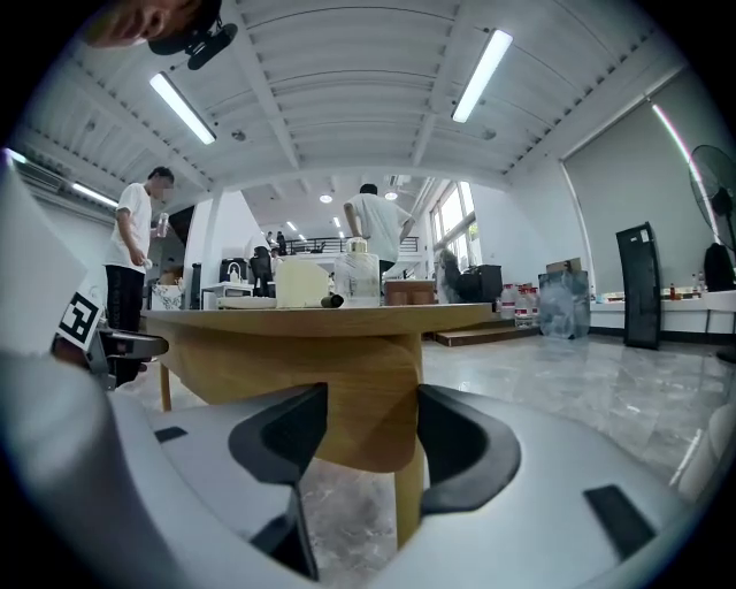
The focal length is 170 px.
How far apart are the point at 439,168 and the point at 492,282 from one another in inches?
87.01

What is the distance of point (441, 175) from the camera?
8.338 feet

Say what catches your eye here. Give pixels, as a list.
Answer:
- table leg (409, 506)

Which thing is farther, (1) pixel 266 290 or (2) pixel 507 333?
(1) pixel 266 290

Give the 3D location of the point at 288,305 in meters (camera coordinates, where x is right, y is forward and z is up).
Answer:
(-0.179, 0.357, -0.017)

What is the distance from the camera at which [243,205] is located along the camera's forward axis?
3806mm

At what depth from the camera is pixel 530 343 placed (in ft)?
4.833

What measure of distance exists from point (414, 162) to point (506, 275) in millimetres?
2766

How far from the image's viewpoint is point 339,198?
639.9 cm

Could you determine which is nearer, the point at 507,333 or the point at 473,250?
the point at 507,333

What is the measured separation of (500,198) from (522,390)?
386.0 cm

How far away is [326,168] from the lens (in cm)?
238.9

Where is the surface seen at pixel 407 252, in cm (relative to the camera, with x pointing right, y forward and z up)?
(154.3, 699.2, 187.7)

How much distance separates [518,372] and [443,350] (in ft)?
2.606

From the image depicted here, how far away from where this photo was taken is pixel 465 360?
1.292 metres

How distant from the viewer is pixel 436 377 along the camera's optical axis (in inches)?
40.67

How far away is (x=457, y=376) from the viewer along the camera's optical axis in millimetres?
1015

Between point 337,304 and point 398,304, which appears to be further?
point 398,304
